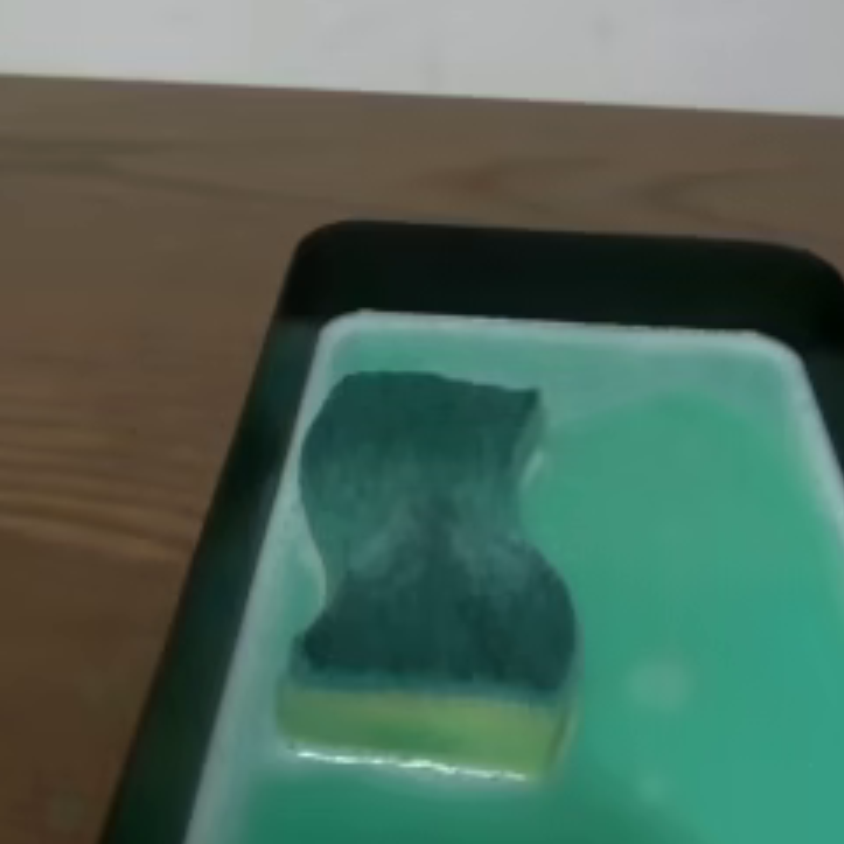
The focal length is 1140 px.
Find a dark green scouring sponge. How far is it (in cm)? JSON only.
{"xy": [425, 681], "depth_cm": 28.5}
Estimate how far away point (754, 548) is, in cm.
32.6
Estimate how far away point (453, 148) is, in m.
0.563
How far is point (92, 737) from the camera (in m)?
0.278
